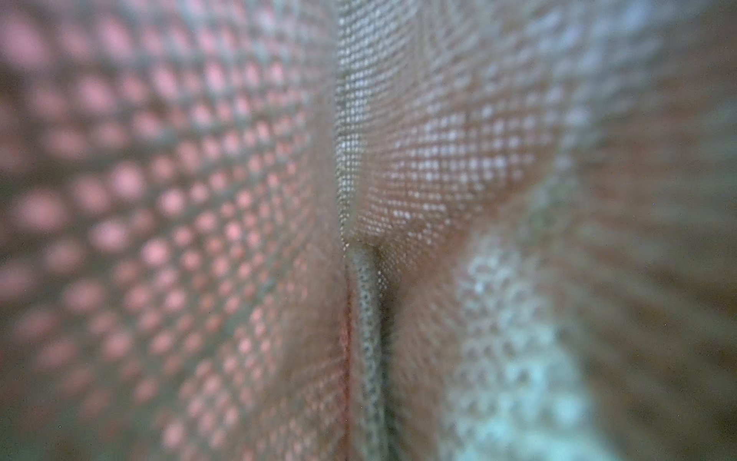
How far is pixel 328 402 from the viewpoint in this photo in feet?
0.317

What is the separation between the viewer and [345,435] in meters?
0.067

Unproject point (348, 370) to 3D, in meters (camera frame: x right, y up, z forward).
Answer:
(-0.005, -0.053, 0.103)

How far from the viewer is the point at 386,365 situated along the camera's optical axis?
100mm

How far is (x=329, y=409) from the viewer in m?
0.096

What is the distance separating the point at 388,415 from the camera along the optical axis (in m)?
0.069

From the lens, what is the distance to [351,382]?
0.325ft

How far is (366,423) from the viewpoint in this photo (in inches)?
2.99

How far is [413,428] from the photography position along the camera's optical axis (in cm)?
8.0

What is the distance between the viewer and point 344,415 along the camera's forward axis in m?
0.071
